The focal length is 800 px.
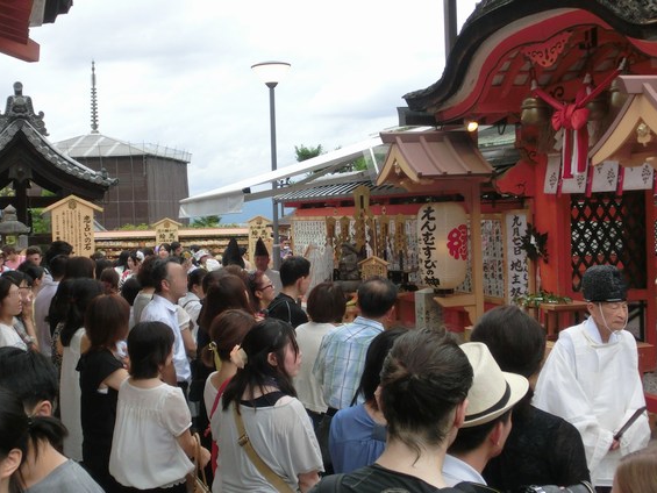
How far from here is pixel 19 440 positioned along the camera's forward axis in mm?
2443

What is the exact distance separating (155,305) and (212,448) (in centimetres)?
175

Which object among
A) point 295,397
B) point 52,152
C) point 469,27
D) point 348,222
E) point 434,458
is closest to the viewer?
point 434,458

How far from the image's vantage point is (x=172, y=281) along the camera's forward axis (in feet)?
20.3

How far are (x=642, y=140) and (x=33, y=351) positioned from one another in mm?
4555

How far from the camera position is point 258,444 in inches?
140

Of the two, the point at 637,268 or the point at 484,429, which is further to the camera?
the point at 637,268

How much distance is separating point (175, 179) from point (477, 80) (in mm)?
29463

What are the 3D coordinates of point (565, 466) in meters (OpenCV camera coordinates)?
(0.82, 0.76, 2.75)

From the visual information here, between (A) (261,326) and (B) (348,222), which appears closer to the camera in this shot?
(A) (261,326)

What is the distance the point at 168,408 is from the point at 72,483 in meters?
1.54

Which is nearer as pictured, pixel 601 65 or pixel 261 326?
pixel 261 326

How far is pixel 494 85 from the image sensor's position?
8986mm

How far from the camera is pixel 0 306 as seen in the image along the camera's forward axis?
581 centimetres

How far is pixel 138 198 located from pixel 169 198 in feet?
5.19

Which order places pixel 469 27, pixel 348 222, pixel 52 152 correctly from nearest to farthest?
1. pixel 469 27
2. pixel 348 222
3. pixel 52 152

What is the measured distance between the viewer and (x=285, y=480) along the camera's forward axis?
3.59 metres

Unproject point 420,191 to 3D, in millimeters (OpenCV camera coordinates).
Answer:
(1159, -697, 10076)

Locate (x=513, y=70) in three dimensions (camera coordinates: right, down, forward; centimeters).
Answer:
(203, -194, 879)

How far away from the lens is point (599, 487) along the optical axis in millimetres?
3917

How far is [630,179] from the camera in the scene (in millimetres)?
8139

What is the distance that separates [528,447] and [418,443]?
2.52 ft

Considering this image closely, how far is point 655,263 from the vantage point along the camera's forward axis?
911cm
